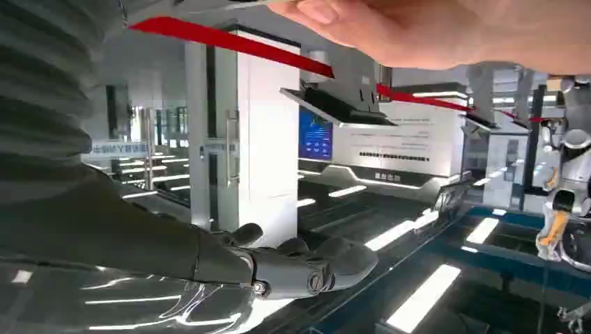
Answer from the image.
Measure the surface at x=327, y=104 to the surface at x=330, y=109, straight line. 0.022 metres
Measure the surface at x=486, y=115 to the surface at x=220, y=21, straight line. 2.730 metres
Measure the surface at x=549, y=235 to the surface at x=363, y=92, straight line. 1.210 metres
What's the distance to the surface at x=361, y=110 from the camera position? 1.190 metres
Depth-wise, which is further back, the surface at x=327, y=104 or the surface at x=220, y=21? The surface at x=220, y=21
